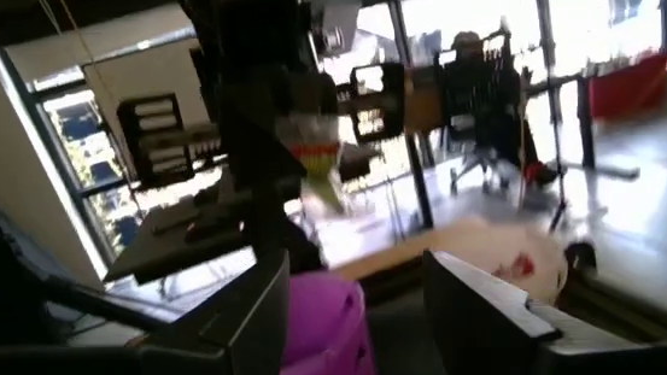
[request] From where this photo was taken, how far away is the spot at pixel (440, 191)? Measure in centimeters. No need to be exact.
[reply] Around 338 centimeters
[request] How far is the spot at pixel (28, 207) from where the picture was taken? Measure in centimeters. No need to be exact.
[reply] Around 294 centimeters
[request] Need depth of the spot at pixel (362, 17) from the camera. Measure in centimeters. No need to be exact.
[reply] Around 339 centimeters
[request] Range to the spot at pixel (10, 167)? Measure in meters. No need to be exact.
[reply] Around 2.86 meters
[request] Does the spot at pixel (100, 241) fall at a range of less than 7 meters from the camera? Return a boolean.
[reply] True
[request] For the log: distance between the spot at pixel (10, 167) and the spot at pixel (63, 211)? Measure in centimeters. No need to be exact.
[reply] Around 48 centimeters
